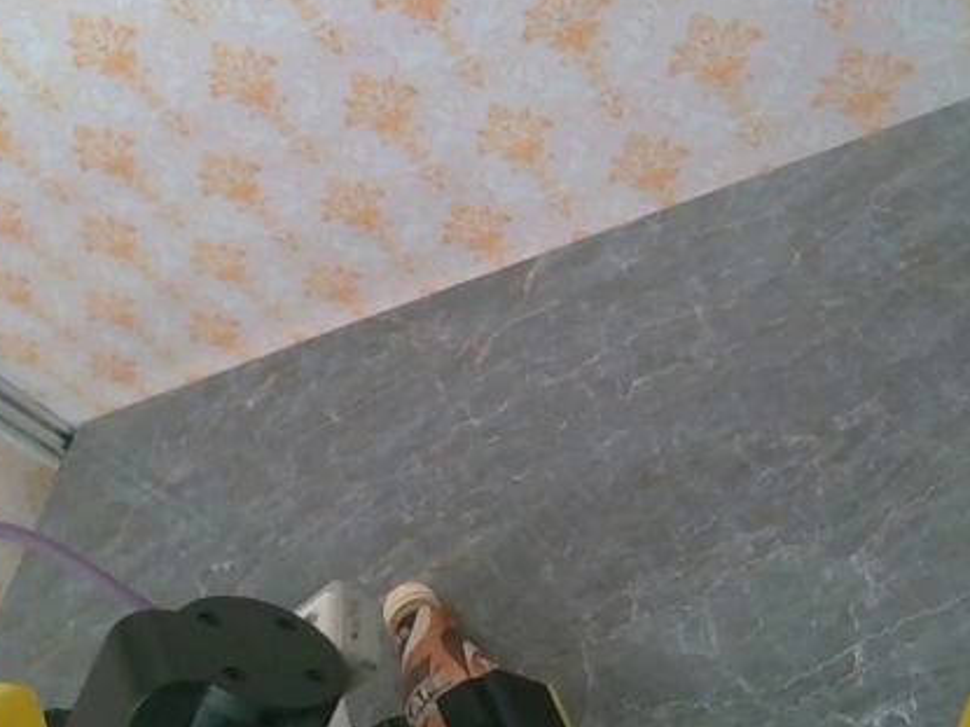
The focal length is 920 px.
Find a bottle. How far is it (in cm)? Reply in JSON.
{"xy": [438, 660], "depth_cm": 46.8}
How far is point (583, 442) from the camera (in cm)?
56.7
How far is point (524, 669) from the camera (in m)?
0.497
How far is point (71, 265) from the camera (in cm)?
78.5
